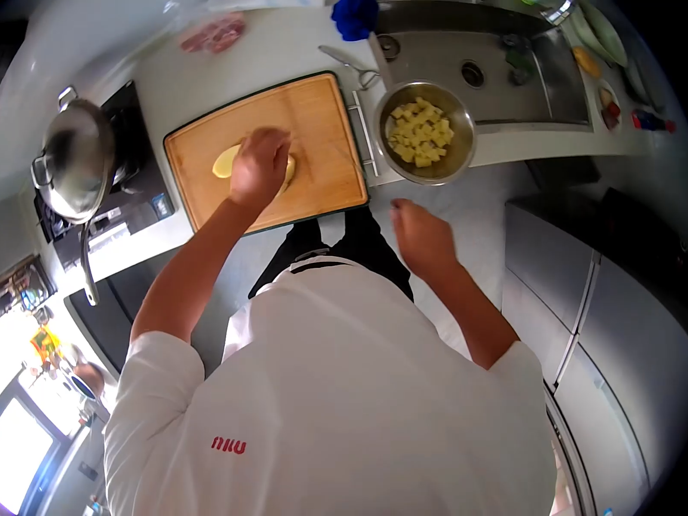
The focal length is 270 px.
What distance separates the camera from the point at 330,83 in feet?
1.549

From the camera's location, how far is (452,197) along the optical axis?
1249mm

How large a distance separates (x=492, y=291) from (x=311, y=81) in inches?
61.60

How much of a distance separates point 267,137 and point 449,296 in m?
0.371

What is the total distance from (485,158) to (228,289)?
57.80 inches

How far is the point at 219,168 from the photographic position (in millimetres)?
508

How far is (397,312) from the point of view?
30.5 centimetres

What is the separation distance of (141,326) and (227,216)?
212 mm

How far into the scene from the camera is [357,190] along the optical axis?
569mm

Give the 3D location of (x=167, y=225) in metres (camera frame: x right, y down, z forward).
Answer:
(-0.544, -0.107, 0.684)

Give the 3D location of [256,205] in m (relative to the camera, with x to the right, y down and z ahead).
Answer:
(-0.134, -0.083, 0.389)

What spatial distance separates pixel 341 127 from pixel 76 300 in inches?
53.86

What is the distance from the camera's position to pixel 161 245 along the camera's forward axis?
26.30 inches

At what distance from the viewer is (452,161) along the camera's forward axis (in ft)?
1.830

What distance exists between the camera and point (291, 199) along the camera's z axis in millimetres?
573

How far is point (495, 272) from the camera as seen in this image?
143.4 cm

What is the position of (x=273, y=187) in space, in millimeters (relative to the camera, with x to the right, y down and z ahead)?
(-108, -112, 391)

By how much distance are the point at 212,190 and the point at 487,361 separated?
0.672 meters
